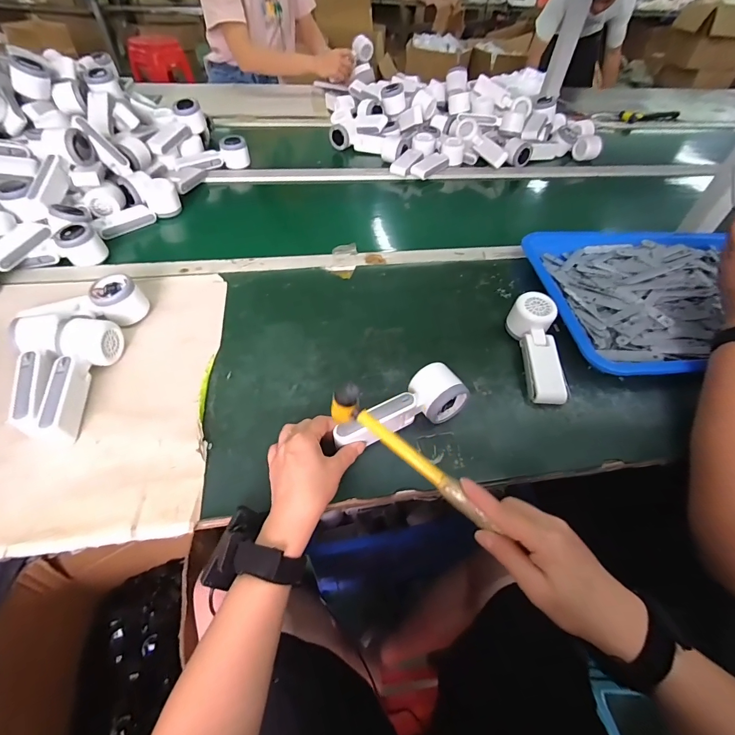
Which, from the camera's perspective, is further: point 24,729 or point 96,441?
point 24,729

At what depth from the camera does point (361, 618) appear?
36.19 inches

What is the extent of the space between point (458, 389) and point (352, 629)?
0.76 metres

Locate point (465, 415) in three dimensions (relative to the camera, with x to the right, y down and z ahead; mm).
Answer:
(125, 61, 487)

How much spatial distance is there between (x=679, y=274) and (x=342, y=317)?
22.34 inches

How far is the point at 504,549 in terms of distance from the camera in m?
0.32

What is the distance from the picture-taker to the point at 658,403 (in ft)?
1.68

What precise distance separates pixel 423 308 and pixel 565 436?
270mm

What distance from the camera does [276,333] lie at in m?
0.57

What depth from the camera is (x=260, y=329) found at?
572mm

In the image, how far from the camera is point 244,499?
0.41m

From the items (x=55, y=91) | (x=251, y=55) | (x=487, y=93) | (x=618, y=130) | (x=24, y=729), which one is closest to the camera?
(x=24, y=729)

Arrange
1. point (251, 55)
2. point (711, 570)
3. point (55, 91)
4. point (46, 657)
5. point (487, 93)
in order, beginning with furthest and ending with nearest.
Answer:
point (251, 55) → point (487, 93) → point (55, 91) → point (46, 657) → point (711, 570)

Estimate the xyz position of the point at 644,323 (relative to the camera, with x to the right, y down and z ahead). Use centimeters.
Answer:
(43.3, -6.9, 59.5)

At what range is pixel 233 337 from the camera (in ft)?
1.83

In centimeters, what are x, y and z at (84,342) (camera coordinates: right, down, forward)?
(-35.8, -3.2, 48.1)

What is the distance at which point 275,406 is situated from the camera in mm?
487

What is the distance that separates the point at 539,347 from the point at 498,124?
2.685 ft

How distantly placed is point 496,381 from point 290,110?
4.560 ft

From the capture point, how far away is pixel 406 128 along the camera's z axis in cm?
102.3

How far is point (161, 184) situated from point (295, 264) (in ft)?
1.10

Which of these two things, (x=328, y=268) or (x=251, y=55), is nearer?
(x=328, y=268)

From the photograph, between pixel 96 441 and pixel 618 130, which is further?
pixel 618 130
